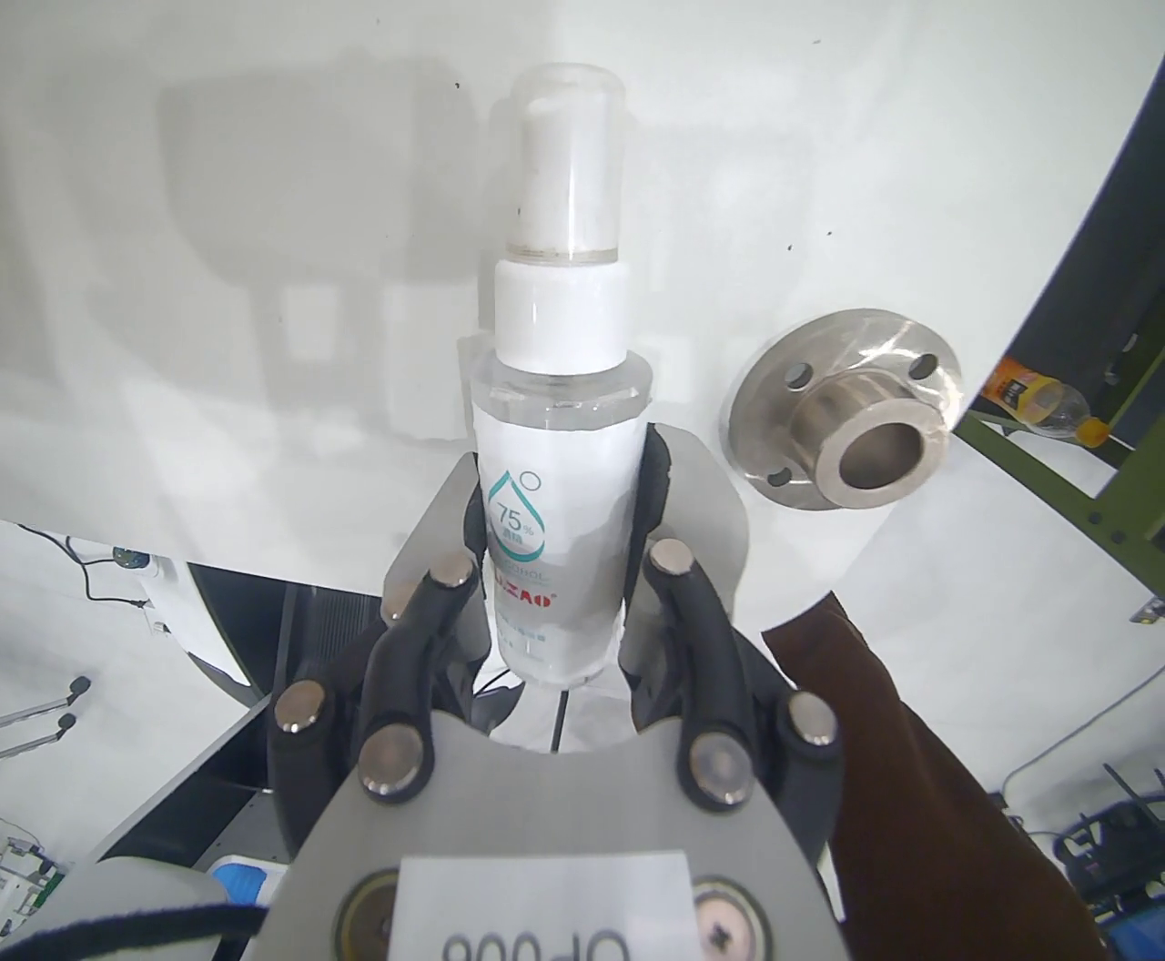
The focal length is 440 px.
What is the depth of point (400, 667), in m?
0.069
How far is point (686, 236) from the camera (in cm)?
9.4
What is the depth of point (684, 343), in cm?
10.6
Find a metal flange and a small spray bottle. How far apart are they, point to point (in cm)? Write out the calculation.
Metal flange: at (845, 422), depth ≈ 9.2 cm
Small spray bottle: at (560, 363), depth ≈ 8.6 cm
Gap in the image plane ≈ 6.2 cm
Depth gap = 9.2 − 8.6 = 0.6 cm
Straight-line distance = √(gap in the image plane² + depth gap²) = √(6.2² + 0.6²) = 6.2 cm
